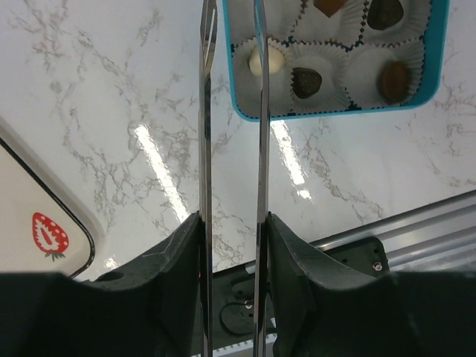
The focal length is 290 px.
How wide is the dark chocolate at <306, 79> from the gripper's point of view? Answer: 2.9 centimeters
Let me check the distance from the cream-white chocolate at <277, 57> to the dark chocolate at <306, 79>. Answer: 3.9 centimeters
